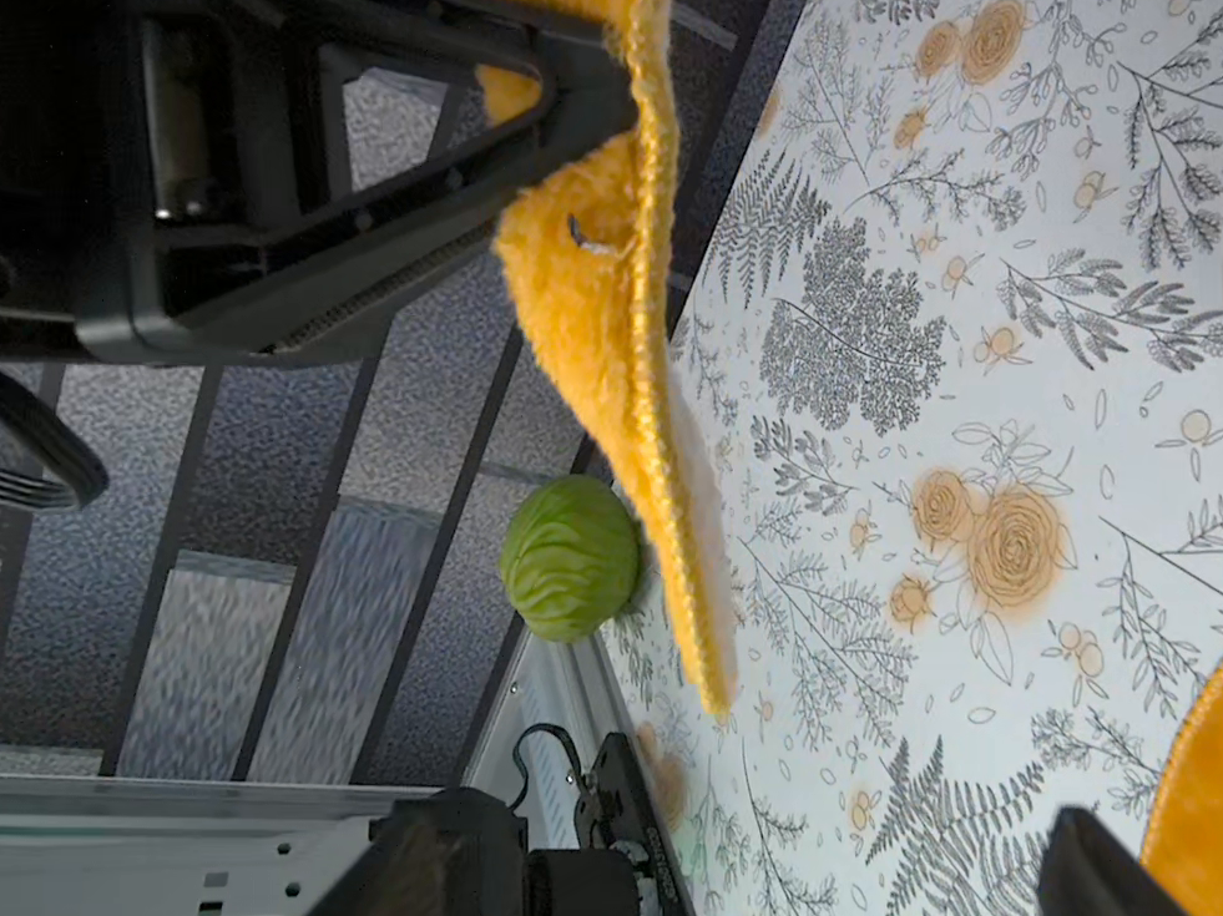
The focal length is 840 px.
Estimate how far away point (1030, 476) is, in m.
0.304
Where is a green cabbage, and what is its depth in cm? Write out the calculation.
Location: (569, 556)
Opposite edges: (528, 498), (614, 617)
Apparent size = sqrt((614 - 528)**2 + (617 - 498)**2) = 147 px
True size ~ 9.0 cm
Depth = focal length * true size / apparent size = 840 * 9.0 / 147 = 51.4 cm
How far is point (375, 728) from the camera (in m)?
0.722
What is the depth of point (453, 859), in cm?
39.0
